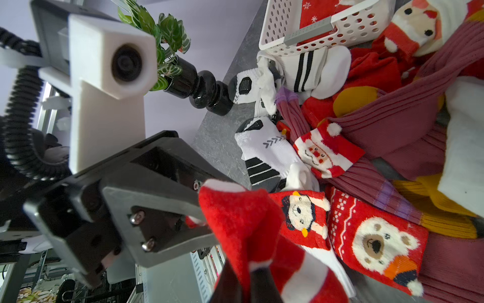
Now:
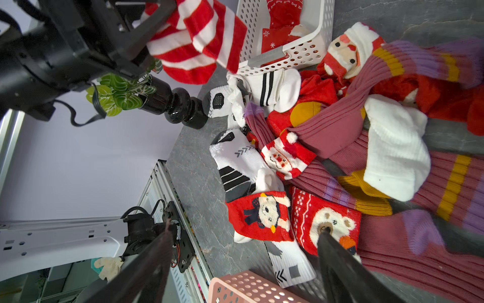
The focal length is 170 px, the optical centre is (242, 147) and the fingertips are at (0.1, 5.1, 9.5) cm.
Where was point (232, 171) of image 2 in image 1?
[259, 163]
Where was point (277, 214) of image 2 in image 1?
[311, 217]
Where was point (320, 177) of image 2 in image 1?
[370, 180]
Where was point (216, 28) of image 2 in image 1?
out of view
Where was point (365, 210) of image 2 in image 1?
[435, 228]
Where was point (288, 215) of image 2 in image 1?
[325, 220]
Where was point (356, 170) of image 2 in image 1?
[423, 175]
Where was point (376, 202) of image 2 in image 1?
[452, 219]
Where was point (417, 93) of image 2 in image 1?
out of view
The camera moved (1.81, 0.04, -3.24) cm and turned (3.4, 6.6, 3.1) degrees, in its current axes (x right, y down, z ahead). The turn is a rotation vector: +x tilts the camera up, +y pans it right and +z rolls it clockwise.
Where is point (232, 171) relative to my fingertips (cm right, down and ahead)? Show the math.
In image 1: (259, 163)
Lens distortion: small
Corrected for the turn = (259, 163) rotated by (-3.4, -6.6, -3.1) degrees = (241, 173)
Shift in x = 241 - 232 = 9 px, too small to triangulate
Depth by eye ≈ 32.1 cm
Right of the camera ≈ -2.1 cm
Down from the camera ≈ 4.2 cm
From the fingertips = (right, down, depth) - fingertips = (-2.1, 4.2, 32.1) - (0.1, 5.1, 9.5) = (-2.2, -0.9, 22.6) cm
Between the fingers? no
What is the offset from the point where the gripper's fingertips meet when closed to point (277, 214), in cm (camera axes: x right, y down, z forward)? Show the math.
In image 1: (311, 217)
Lens distortion: small
Corrected for the turn = (311, 217) rotated by (-3.4, -6.6, -3.1) degrees = (294, 223)
Shift in x = 294 - 277 = 17 px
Pixels from centre = 294 - 242 = 52 px
Depth = (focal length · move right - pixels from centre · move ahead) / shift = (170 · 1.81 - 52 · (-3.24)) / 17 = (307.7 - (-168.48)) / 17 = 476.18 / 17 = 28.0 cm
Right of the camera ≈ 5.7 cm
Down from the camera ≈ 10.3 cm
From the fingertips = (right, down, depth) - fingertips = (5.7, 10.3, 28.0) - (0.1, 5.1, 9.5) = (5.6, 5.2, 18.5) cm
Between the fingers? no
